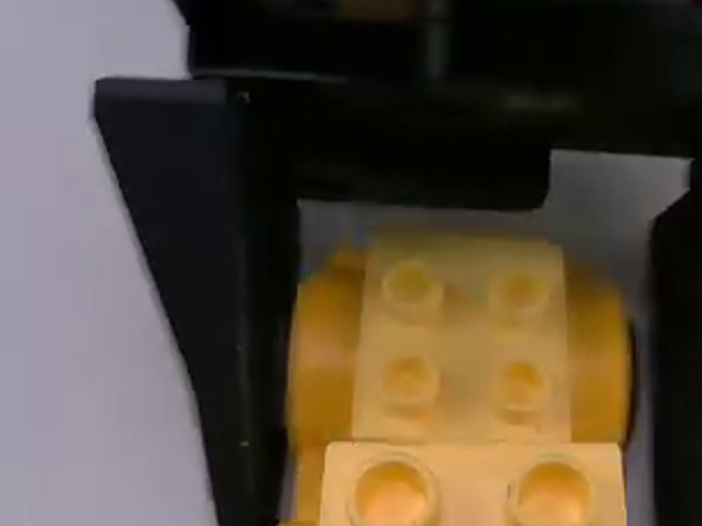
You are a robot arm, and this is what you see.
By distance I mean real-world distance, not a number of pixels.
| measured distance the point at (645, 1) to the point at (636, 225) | 7.8 centimeters |
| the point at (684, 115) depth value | 13.1 centimeters |
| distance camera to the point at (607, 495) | 9.2 centimeters |
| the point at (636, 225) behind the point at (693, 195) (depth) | 4.3 centimeters |
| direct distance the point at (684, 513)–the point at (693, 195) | 5.5 centimeters |
